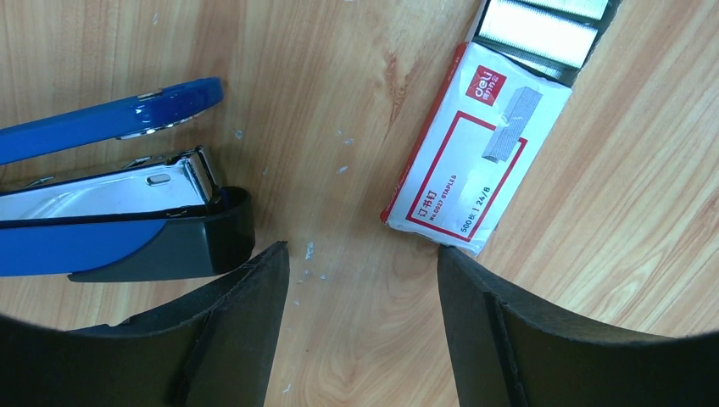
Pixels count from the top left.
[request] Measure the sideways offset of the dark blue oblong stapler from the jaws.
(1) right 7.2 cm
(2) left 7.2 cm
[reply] 2
